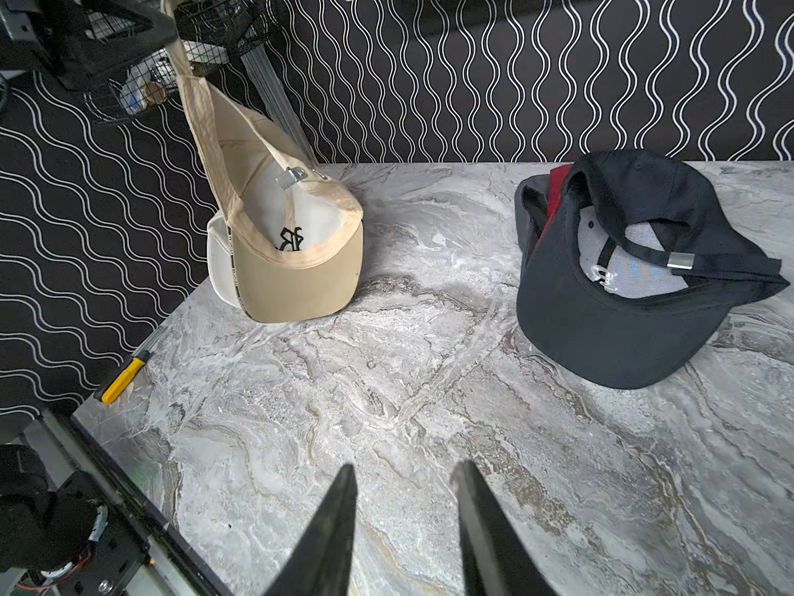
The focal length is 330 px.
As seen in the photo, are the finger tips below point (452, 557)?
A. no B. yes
A
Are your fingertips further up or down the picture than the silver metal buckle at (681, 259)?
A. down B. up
A
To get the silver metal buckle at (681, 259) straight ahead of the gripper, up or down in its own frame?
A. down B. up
A
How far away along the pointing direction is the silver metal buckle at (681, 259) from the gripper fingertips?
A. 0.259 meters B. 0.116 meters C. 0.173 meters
A
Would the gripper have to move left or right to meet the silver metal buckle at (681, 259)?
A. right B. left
A
